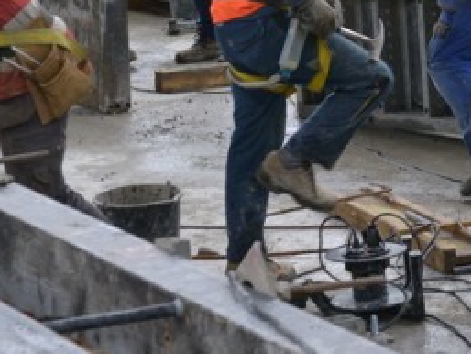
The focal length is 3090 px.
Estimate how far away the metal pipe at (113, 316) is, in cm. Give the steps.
Endpoints: (47, 327), (184, 307)
Physical size ≈ 37.1 cm
Apparent size = sqrt((184 - 47)^2 + (327 - 307)^2) = 138 px
Distance from the camera = focal length * physical size / apparent size = 3090 * 37.1 / 138 = 830.7 cm
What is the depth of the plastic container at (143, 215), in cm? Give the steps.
Endpoints: (94, 198), (181, 198)
Physical size ≈ 35.0 cm
Apparent size = 181 - 94 = 87 px
Distance from the camera = focal length * physical size / apparent size = 3090 * 35.0 / 87 = 1243.1 cm
